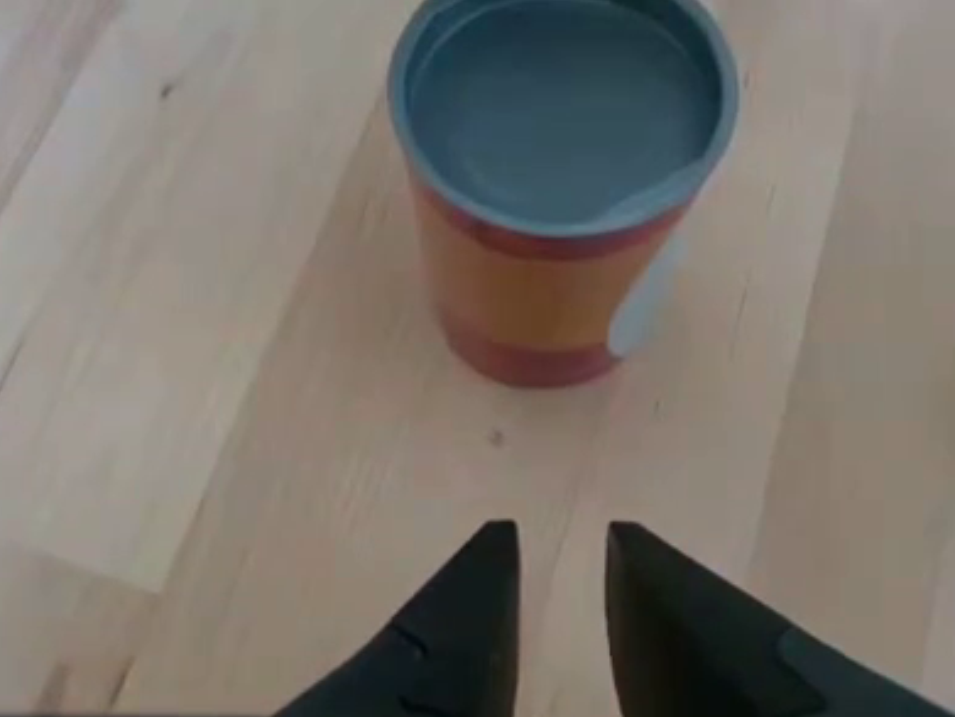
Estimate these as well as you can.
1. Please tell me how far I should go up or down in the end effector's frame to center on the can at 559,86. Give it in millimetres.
up by 65 millimetres
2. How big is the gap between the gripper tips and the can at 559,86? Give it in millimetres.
97 millimetres
